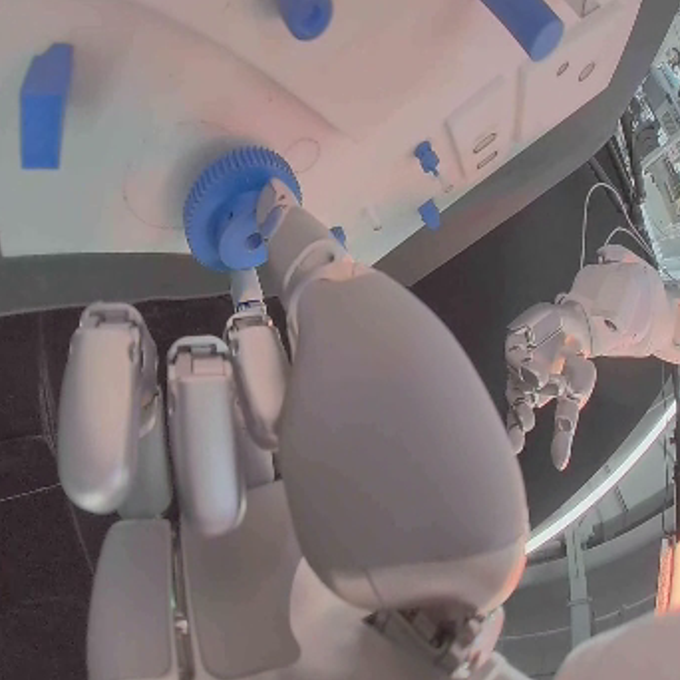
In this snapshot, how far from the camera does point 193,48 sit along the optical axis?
2.29 inches

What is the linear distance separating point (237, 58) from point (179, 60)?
2.1cm

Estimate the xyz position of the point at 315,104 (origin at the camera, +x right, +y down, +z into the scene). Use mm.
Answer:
(-9, -77, 92)

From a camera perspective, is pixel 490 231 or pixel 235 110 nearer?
pixel 235 110

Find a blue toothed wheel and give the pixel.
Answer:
[239, 207]

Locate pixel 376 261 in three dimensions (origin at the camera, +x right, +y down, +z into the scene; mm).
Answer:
(55, -93, 391)

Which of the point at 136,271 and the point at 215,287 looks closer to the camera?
the point at 136,271

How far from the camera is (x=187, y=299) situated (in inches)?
8.60

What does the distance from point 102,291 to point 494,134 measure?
1.056 ft

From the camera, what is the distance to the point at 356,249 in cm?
30.8

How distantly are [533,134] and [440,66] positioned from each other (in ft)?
0.703

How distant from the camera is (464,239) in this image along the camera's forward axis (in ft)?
1.869

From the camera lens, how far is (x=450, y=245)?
556mm

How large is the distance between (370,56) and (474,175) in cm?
21.2

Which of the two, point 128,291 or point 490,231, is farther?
point 490,231

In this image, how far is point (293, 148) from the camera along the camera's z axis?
0.125 meters

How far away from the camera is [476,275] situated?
72.7cm

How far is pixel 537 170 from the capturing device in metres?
0.347
